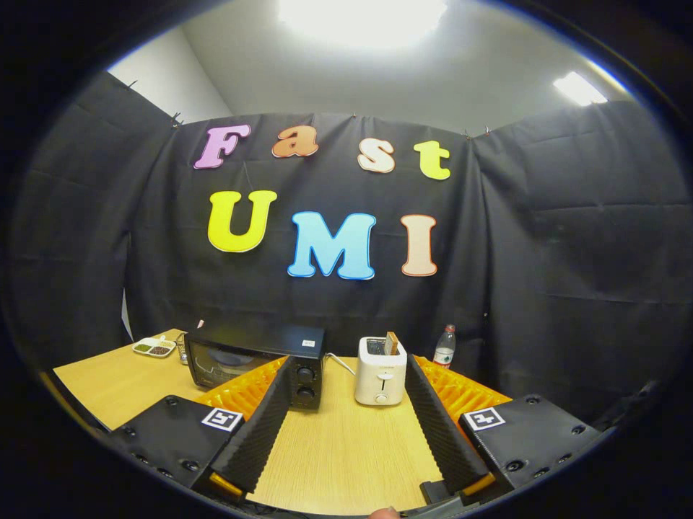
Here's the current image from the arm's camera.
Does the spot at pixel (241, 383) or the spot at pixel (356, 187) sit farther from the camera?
The spot at pixel (356, 187).
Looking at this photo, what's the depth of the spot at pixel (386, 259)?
37.2in.
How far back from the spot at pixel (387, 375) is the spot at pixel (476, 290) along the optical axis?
15.6in.
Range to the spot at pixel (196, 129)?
35.4in.
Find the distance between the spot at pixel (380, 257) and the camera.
37.1in.
